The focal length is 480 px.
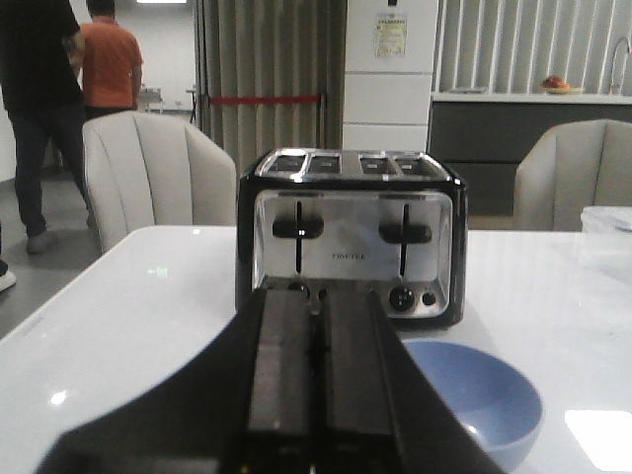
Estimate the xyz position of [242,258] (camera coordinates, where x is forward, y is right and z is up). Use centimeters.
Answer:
(53.5, -8.2, -4.8)

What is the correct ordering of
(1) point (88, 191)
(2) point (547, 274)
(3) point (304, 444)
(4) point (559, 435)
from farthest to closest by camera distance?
1. (1) point (88, 191)
2. (2) point (547, 274)
3. (4) point (559, 435)
4. (3) point (304, 444)

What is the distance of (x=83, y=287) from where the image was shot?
659 millimetres

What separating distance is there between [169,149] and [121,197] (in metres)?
0.227

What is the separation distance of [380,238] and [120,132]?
3.906 ft

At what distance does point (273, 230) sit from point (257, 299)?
404mm

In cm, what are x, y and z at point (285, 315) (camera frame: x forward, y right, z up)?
(10.2, -0.7, -2.1)

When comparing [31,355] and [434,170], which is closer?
[31,355]

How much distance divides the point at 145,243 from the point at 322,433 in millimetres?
825

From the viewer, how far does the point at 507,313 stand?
0.605 meters

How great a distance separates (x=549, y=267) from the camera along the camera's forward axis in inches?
29.81

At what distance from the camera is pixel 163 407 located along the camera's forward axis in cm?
7.0

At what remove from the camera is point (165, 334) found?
54.4cm

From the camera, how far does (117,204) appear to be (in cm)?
142.9

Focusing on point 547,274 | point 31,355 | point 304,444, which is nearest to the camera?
point 304,444

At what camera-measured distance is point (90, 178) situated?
1.369 meters

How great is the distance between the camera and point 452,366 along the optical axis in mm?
420

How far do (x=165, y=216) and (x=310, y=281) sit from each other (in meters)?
1.153

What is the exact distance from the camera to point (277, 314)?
0.335 feet

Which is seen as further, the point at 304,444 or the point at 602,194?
the point at 602,194

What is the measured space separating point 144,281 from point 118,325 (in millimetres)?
125

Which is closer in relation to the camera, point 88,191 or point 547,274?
point 547,274

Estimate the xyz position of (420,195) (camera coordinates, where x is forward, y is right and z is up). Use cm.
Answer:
(50.8, 10.8, 2.1)
